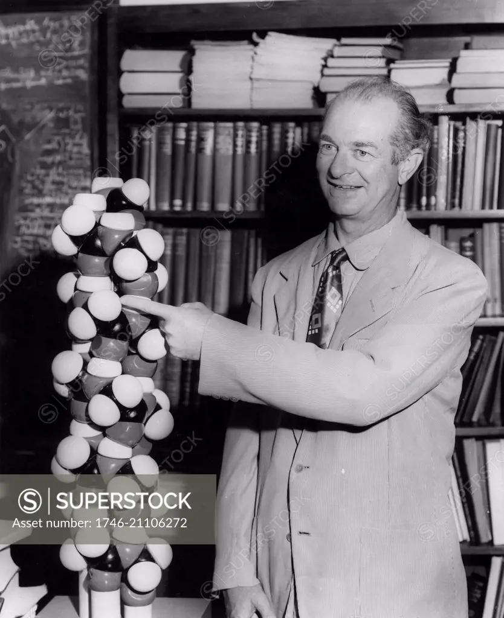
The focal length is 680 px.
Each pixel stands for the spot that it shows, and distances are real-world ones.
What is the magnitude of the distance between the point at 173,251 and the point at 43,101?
26.2 inches

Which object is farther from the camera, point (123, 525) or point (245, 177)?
point (245, 177)

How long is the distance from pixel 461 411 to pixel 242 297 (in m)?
0.76

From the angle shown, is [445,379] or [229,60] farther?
[229,60]

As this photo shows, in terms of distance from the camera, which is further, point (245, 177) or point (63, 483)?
point (245, 177)

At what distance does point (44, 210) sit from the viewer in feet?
7.44

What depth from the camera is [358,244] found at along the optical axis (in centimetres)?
149

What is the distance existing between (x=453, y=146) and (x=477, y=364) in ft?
2.15

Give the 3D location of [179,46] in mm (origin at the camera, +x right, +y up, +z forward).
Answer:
(-242, 873, 2271)

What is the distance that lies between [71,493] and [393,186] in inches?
35.8

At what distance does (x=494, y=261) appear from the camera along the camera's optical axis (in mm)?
2055

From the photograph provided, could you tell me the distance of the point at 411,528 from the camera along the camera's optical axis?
1321 mm

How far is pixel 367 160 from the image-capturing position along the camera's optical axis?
1442mm

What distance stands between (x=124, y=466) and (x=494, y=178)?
1410 mm

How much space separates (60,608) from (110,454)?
17.6 inches

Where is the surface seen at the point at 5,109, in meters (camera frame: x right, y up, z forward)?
(-0.81, 0.65, 2.24)

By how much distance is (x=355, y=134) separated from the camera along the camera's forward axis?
55.8 inches

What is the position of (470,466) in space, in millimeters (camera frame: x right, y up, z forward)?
(659, -477, 2066)

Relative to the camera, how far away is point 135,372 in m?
1.25

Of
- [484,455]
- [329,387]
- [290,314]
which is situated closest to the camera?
[329,387]

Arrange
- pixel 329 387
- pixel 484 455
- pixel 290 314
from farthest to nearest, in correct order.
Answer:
pixel 484 455 > pixel 290 314 > pixel 329 387

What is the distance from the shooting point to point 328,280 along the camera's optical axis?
1.49 metres

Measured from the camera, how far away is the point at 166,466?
221 centimetres
